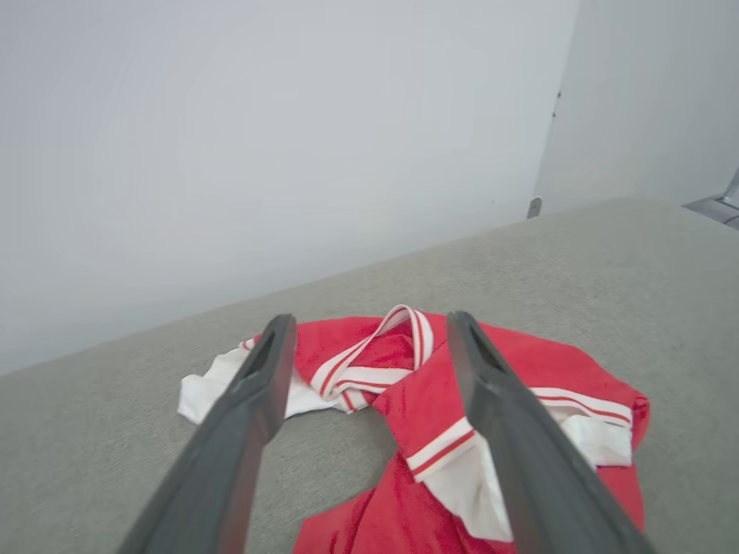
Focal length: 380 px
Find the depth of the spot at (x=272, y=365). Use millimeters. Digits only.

87

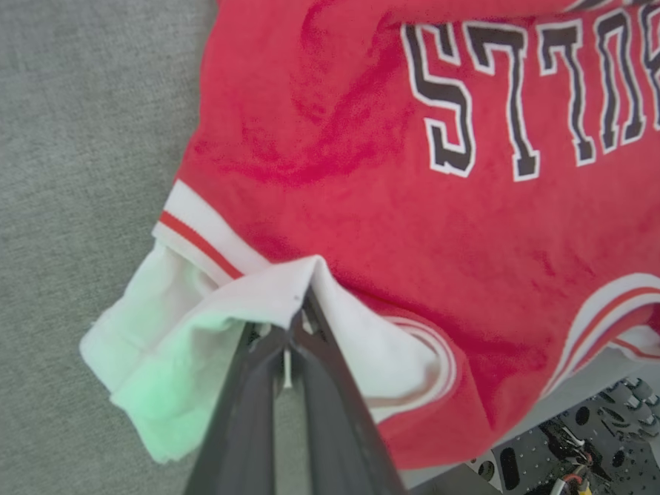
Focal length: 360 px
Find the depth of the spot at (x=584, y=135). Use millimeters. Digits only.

180

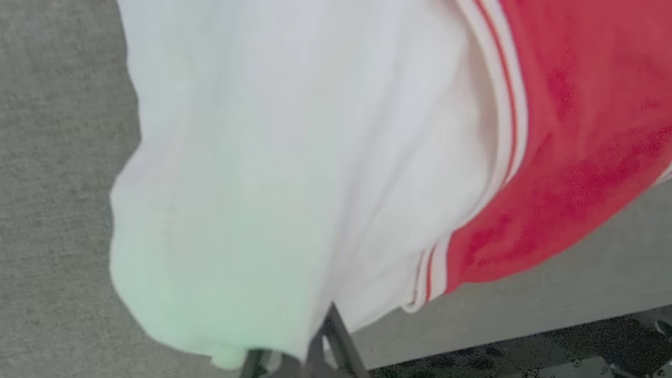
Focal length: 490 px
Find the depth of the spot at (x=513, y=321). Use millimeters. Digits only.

215

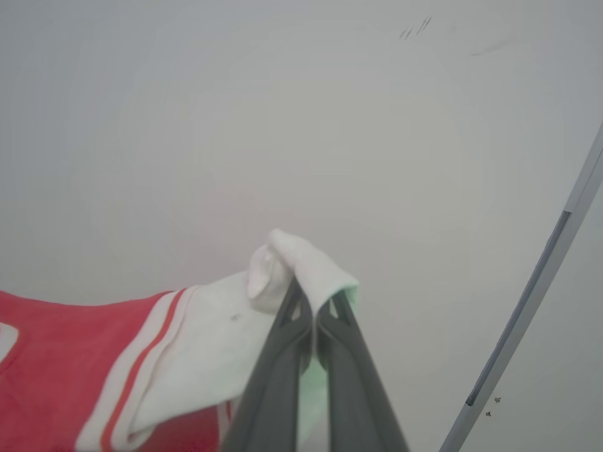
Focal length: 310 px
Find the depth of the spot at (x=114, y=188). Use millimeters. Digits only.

518

